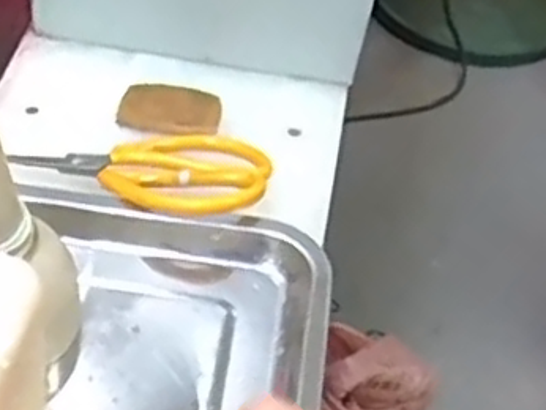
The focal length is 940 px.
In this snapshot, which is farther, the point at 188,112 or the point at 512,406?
the point at 512,406

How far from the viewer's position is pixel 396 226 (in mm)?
1687

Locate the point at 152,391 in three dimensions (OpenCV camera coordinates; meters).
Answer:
(-0.064, 0.100, 0.493)

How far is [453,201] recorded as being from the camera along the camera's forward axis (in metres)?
1.742

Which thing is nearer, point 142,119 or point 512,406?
point 142,119

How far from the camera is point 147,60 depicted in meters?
0.699

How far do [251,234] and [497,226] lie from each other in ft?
4.083

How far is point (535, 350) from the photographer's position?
1.683 metres

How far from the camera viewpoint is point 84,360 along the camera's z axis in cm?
49.7

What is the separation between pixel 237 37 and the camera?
69.7 cm

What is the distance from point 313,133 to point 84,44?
18.2cm

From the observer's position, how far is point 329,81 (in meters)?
0.699

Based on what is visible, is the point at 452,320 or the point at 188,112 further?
the point at 452,320

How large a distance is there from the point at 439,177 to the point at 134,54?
3.740 ft

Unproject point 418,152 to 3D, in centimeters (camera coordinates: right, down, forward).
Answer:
(26.5, -9.4, 181.8)

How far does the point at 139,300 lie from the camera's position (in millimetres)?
530

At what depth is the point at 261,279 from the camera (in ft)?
1.793

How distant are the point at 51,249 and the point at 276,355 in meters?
0.136

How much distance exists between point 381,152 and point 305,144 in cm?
108.4

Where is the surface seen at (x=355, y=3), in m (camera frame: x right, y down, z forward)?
(0.054, -0.136, 0.676)

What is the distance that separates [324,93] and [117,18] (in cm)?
15.9
